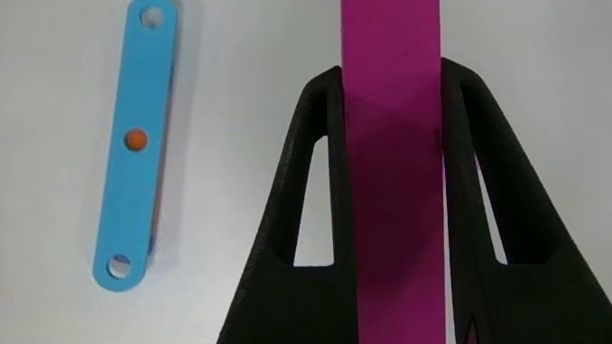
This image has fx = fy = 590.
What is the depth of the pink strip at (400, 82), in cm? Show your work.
True size ≈ 2.0 cm
Edges: (344, 84), (440, 82)
Size in the image = √((440 − 344)² + (84 − 82)²) = 96 px
Depth = focal length × true size ÷ size in the image = 590 × 2.0 ÷ 96 = 12.3 cm
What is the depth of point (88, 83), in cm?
24.7
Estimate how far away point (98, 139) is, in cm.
24.6
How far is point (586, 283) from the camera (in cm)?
8.1
